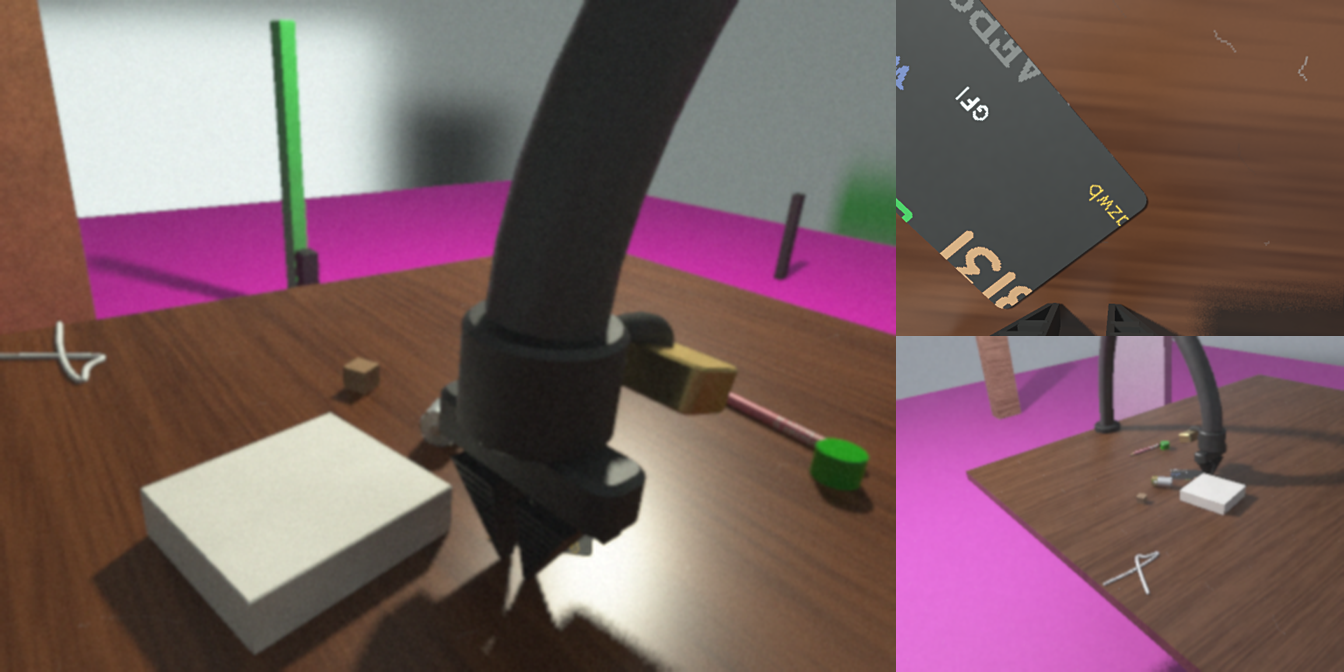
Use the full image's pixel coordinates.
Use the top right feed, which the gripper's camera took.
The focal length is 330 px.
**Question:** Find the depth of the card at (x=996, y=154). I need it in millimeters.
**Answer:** Depth: 82 mm.

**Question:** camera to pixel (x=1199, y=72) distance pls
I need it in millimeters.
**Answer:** Roughly 77 mm.

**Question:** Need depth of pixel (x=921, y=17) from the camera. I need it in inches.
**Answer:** Roughly 2.9 in from the viewpoint.

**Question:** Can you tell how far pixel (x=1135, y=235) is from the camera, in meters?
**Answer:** It's roughly 0.088 m from the lens.

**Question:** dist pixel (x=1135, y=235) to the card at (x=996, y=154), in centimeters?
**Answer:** I'd say 4.1 cm.

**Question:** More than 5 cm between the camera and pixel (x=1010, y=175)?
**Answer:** yep

